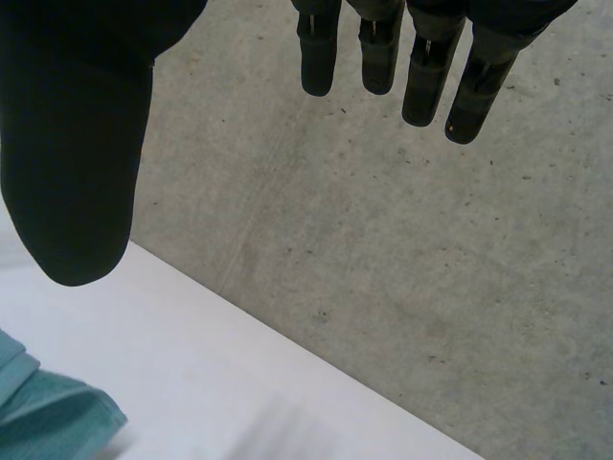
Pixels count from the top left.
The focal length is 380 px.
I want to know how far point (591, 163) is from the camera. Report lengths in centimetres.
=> 57.4 cm
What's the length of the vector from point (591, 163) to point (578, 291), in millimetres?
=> 200 mm
